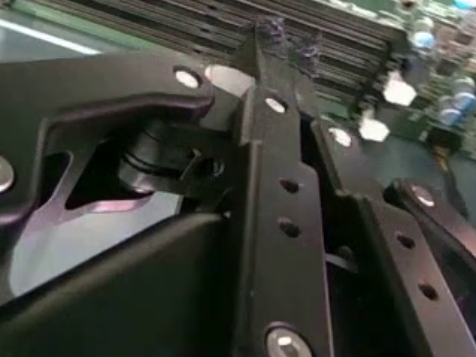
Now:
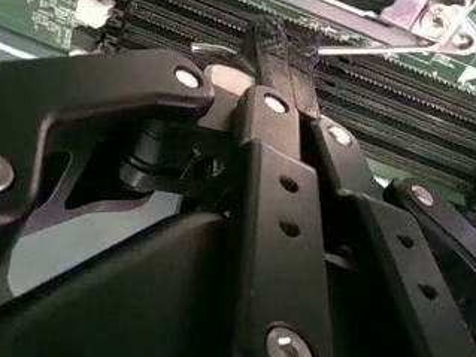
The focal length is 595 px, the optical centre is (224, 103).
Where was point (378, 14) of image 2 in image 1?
out of view
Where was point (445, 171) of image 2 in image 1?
[328, 85]
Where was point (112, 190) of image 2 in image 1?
on the gripper
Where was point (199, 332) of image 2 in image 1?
on the gripper
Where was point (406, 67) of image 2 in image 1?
out of view
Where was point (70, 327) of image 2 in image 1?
on the gripper
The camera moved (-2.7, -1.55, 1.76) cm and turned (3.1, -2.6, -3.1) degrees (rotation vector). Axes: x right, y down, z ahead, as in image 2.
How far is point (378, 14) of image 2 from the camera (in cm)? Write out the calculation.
Match in image 1: out of view, so can't triangulate
Depth by eye ≈ 16.9 cm
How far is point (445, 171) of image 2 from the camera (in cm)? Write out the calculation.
Match in image 1: (328, 85)
Lens distortion: small
With the camera's turn undone = (328, 85) rotated by (-3.1, 2.6, 3.1) degrees = (356, 124)
Parallax in x = 356 - 445 = -89 px
Pixels from centre = 356 - 224 = 132 px
Depth = (focal length * move right - pixels from centre * move ahead) / parallax = (595 * (-2.7) - 132 * 1.76) / (-89) = (-1606.5 - 232.32) / (-89) = -1838.82 / (-89) = 20.7 cm
